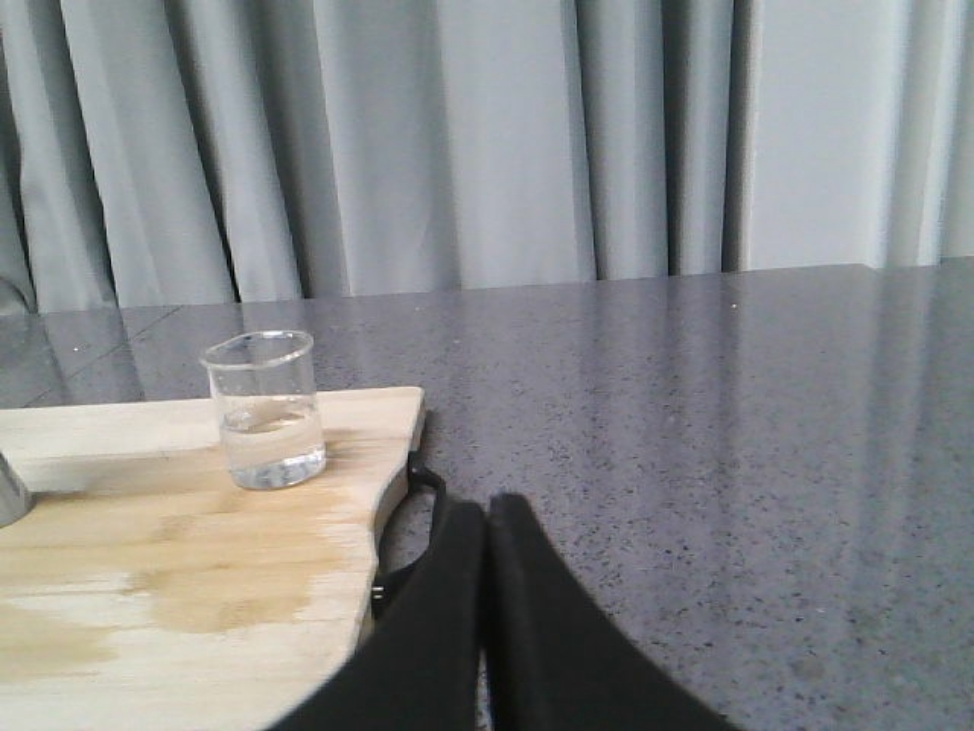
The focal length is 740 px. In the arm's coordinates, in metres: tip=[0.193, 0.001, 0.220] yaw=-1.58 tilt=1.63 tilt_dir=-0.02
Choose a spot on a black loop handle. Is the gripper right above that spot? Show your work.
Black loop handle: pixel (414, 520)
Spot straight below the gripper: below the picture
Offset right in the picture ≈ -0.045 m
Offset up in the picture ≈ 0.195 m
Picture right, in the arm's axes = (cos(yaw), sin(yaw)) = (cos(-1.58), sin(-1.58)) = (-0.009, -1.000)
Picture up, in the arm's axes = (-sin(yaw), cos(yaw)) = (1.000, -0.009)
Move = offset right · picture right + offset up · picture up = -0.045 · (-0.009, -1.000) + 0.195 · (1.000, -0.009) = (0.195, 0.043) m
Target = tip + move = (0.193, 0.001) + (0.195, 0.043) = (0.388, 0.044) m
Length of the move = √(0.195² + 0.043²) = 0.200 m
Lined up (within 0.02 m)? 0.200 ≥ 0.02, so no
